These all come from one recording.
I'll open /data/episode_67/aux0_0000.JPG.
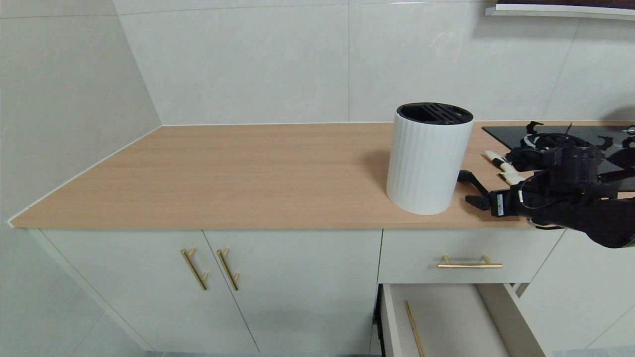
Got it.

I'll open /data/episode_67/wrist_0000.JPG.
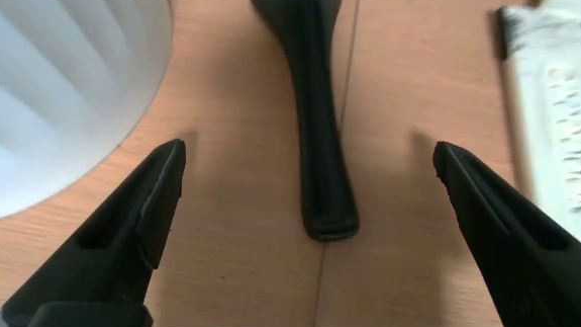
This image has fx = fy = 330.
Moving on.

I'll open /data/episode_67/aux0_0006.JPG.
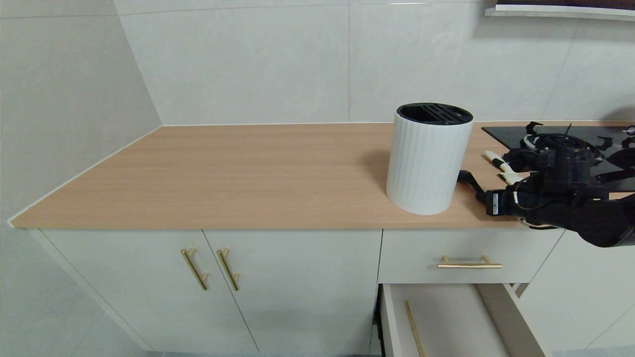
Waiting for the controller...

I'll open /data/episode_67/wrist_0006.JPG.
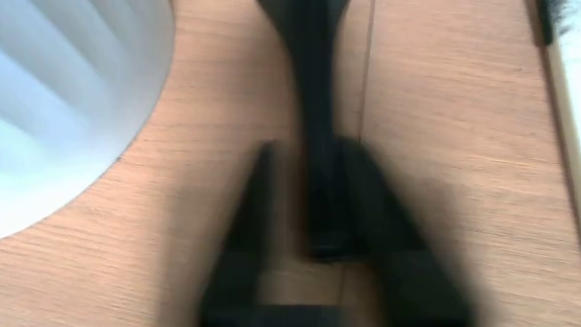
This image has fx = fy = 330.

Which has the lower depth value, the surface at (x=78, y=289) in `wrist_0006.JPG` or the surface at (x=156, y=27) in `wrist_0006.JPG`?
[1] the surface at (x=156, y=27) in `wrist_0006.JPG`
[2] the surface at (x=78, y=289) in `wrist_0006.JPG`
[2]
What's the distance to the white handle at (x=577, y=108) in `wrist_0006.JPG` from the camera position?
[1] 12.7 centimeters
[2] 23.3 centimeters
[1]
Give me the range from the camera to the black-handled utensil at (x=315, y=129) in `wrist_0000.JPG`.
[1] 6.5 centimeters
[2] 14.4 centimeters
[2]
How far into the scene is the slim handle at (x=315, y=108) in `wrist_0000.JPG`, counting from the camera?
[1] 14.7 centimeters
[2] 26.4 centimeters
[1]
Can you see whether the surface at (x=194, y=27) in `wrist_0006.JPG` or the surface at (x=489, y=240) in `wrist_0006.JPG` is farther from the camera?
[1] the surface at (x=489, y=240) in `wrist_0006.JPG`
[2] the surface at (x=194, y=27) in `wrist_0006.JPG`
[2]
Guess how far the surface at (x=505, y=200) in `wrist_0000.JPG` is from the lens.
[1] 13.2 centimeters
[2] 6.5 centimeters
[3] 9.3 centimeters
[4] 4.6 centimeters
[3]
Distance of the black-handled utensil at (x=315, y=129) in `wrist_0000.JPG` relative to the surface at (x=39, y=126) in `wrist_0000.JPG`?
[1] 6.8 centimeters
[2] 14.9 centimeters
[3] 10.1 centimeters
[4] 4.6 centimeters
[3]
